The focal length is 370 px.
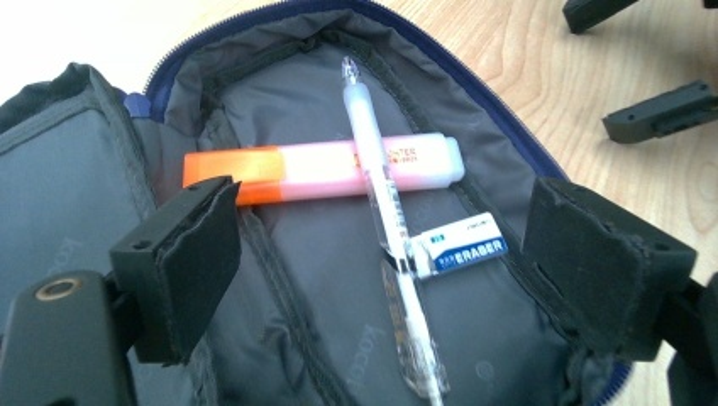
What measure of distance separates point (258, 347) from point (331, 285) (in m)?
0.037

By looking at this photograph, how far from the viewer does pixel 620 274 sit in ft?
0.230

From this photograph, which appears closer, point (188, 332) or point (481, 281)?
point (188, 332)

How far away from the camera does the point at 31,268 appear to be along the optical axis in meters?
0.134

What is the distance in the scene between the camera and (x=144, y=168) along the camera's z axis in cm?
14.1

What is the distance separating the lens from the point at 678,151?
19.6 cm

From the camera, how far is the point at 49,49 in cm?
21.7

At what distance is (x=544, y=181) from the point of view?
9.3 centimetres

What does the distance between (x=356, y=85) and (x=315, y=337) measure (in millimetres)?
109

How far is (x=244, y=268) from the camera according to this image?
156 mm

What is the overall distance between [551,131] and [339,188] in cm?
12.6

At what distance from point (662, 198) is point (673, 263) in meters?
0.154

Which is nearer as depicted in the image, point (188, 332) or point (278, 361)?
point (188, 332)

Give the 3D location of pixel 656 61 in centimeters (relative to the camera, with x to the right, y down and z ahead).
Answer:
(18.3, -8.8, 22.5)

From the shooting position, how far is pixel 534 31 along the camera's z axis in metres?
0.234

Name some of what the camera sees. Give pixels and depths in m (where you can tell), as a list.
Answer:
- case [93, 170]: 0.141 m
- clear pen [385, 220]
- white eraser [461, 246]: 0.150 m

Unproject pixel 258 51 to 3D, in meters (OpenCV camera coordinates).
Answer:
(-0.053, -0.079, 0.192)

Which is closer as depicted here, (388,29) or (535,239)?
(535,239)
